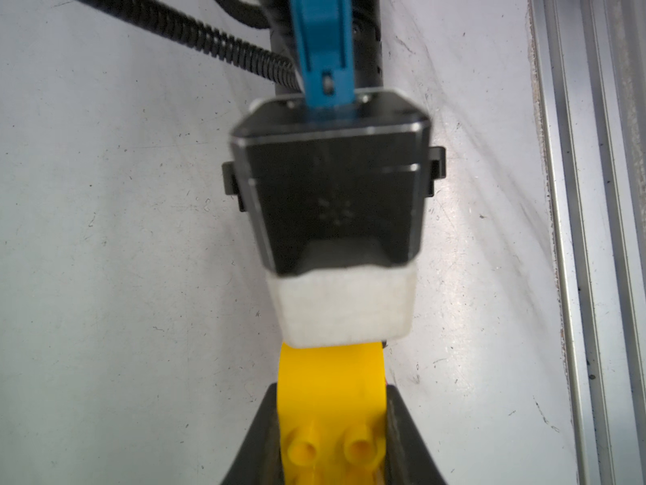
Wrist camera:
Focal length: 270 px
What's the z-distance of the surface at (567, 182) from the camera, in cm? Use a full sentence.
The range from the camera to the surface at (567, 182) is 19.2 centimetres.
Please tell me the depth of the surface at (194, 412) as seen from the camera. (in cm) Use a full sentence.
The distance from the camera to the surface at (194, 412) is 19.0 centimetres.
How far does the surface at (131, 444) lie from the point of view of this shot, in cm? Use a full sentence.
Seen from the camera, the surface at (131, 444) lies at a depth of 19.0 centimetres.
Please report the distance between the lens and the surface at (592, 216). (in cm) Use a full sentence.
The surface at (592, 216) is at a depth of 18.9 centimetres.
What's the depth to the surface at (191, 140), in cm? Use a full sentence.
The depth of the surface at (191, 140) is 20.7 centimetres.
